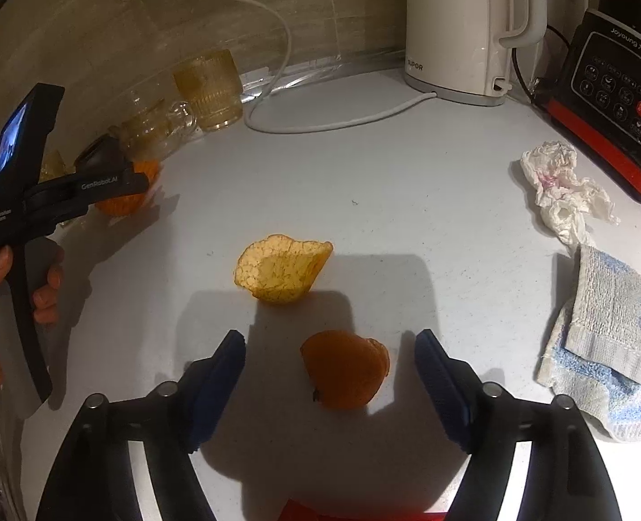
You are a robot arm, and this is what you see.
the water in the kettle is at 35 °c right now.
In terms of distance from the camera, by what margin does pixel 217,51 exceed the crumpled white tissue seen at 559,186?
0.12 metres
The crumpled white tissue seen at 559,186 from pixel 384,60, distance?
0.35 metres
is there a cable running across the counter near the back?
yes, a white one
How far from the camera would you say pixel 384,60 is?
0.35 metres
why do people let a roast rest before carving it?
resting helps the meat hold on to its juices when it's cut.
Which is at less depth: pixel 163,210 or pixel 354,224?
pixel 354,224
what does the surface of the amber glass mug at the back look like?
it has a ribbed, textured surface.
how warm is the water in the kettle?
35 °c
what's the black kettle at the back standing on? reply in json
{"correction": "the kettle is white, not black", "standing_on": "a base on the white counter"}
